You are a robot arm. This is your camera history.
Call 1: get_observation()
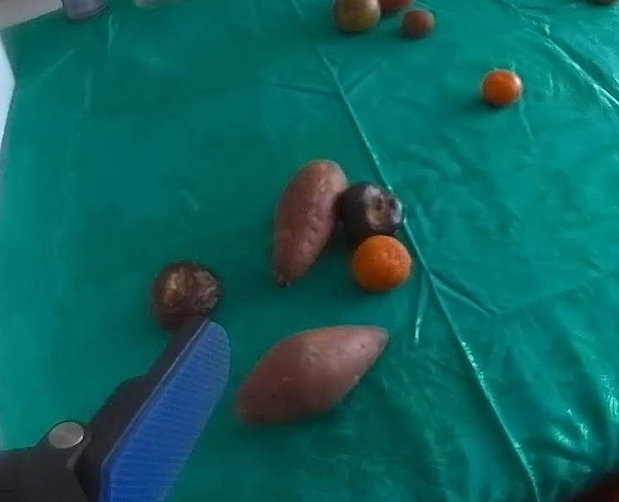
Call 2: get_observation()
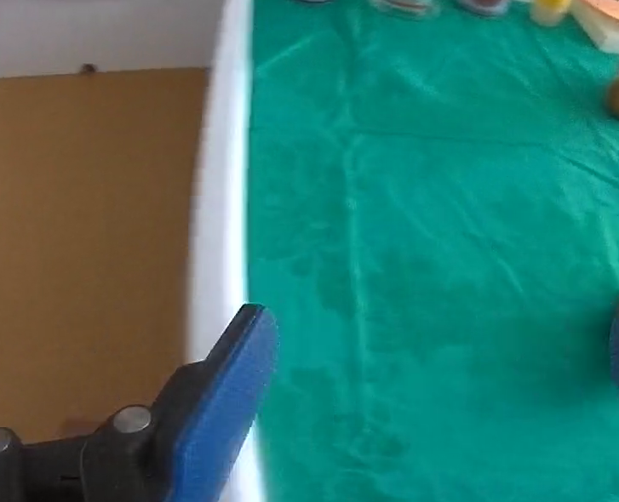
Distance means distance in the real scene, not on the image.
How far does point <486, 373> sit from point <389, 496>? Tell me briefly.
Best guess: 3.5 inches.
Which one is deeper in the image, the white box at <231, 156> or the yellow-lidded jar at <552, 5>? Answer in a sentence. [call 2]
The yellow-lidded jar lies farther out.
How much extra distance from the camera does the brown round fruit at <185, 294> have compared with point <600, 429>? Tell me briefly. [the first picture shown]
Roughly 2.4 inches.
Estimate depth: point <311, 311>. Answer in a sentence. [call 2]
I'd estimate 11.7 inches.
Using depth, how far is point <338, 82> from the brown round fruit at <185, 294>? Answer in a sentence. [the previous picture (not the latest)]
That's roughly 9.5 inches.
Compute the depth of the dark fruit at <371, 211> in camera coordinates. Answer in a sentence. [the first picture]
I'd estimate 11.9 inches.
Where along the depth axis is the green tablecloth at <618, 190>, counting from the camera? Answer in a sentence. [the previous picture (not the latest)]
That's 12.7 inches.
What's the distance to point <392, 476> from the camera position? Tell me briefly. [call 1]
Close to 9.1 inches.
